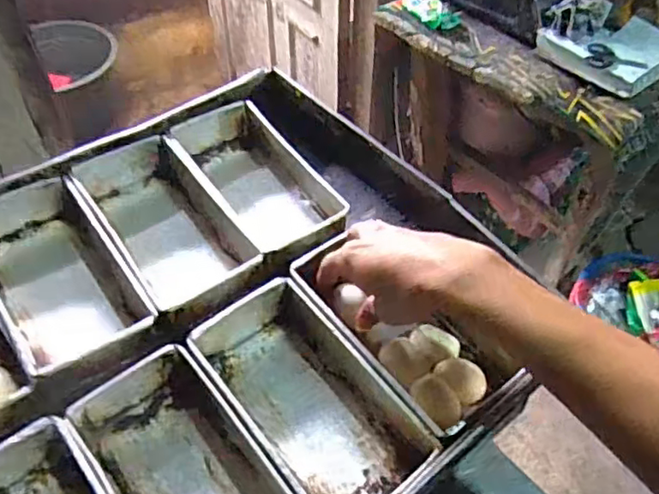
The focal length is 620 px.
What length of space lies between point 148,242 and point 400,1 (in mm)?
1022

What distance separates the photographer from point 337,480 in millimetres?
465

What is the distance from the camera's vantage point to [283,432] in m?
0.490

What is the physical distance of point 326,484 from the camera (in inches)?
18.21

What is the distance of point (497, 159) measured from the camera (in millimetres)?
1662

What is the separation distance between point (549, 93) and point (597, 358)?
3.131 ft

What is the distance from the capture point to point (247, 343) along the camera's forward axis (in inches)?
21.07

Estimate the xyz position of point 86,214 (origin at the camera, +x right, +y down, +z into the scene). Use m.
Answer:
(-0.217, -0.029, 0.568)

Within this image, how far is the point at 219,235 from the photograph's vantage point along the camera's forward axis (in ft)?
1.978

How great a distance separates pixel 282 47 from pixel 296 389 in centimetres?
160.2

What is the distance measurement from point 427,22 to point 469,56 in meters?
0.127

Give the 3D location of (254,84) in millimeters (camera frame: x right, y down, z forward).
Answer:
(-83, -181, 692)

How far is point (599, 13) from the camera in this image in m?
1.211

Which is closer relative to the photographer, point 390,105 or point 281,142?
point 281,142

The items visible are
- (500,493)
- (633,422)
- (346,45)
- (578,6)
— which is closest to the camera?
(633,422)

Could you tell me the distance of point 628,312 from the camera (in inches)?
56.17

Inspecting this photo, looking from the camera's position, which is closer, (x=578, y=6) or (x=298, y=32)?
(x=578, y=6)

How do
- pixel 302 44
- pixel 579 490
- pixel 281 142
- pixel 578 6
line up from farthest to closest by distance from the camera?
pixel 302 44 → pixel 578 6 → pixel 579 490 → pixel 281 142

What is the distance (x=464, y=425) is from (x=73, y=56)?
7.871 ft

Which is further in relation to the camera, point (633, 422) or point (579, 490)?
point (579, 490)

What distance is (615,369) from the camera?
14.05 inches

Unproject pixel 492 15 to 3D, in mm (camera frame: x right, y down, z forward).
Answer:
(363, -515, 1358)

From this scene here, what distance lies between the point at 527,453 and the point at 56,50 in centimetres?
223.7
